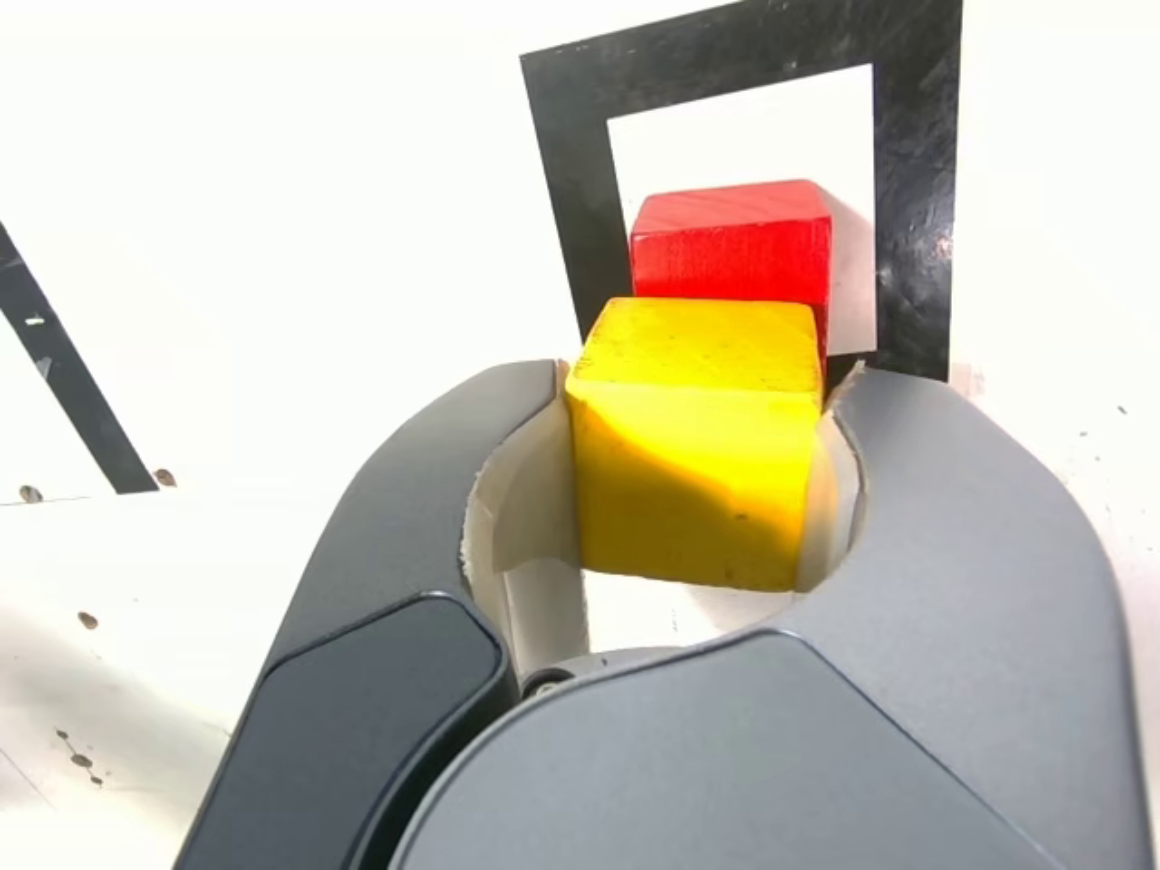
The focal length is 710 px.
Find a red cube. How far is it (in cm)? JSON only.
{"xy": [751, 240], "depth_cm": 13.5}
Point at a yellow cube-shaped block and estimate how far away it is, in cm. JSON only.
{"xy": [695, 394], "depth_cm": 10.6}
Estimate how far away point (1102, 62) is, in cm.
14.9
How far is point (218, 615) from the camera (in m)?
0.289
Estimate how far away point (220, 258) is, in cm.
20.8
